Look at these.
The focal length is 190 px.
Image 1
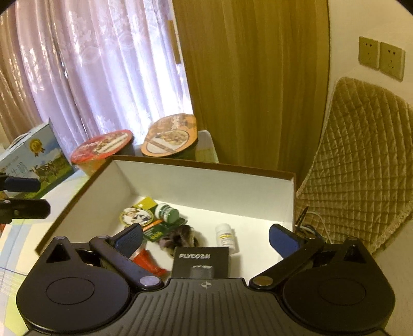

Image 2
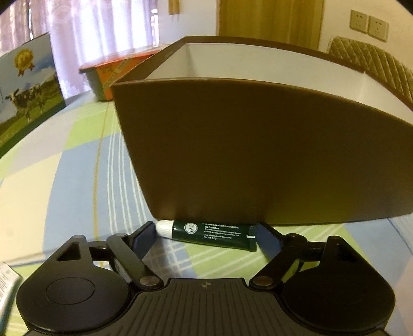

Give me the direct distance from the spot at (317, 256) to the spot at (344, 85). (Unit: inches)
13.5
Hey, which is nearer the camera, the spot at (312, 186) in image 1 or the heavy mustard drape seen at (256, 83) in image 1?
heavy mustard drape seen at (256, 83) in image 1
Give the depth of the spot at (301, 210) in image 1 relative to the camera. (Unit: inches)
27.7
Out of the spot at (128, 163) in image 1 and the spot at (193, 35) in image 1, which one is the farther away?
spot at (193, 35) in image 1
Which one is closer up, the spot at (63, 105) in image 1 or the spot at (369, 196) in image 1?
spot at (369, 196) in image 1
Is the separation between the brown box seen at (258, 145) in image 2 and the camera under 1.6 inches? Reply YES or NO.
NO
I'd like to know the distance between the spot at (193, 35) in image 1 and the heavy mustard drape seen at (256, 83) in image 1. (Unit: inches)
9.2
